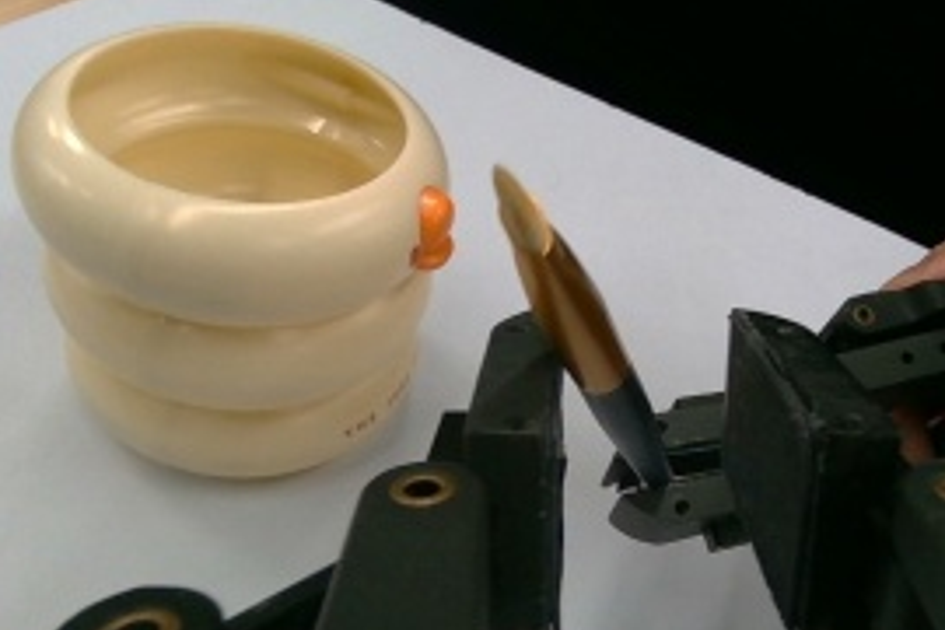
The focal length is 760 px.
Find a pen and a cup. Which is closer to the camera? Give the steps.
Pen: pixel (568, 306), depth ≈ 8.8 cm
Cup: pixel (232, 159), depth ≈ 22.3 cm
Comparison: 8.8 < 22.3
Closer: pen
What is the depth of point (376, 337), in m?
0.207
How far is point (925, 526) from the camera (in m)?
0.068
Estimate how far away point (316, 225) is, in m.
0.168
